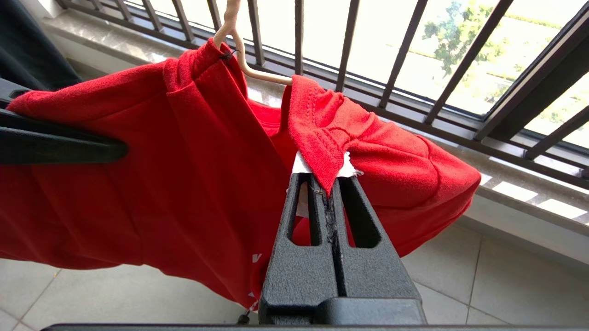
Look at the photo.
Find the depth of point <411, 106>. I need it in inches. approx. 33.3 inches
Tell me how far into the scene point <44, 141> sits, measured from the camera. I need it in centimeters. approx. 13.7 centimeters
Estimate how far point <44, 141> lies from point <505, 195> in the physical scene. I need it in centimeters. approx. 93.1 centimeters
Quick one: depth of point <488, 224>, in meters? approx. 0.937 meters
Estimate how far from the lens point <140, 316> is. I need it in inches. approx. 35.7 inches
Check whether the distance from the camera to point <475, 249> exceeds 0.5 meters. yes
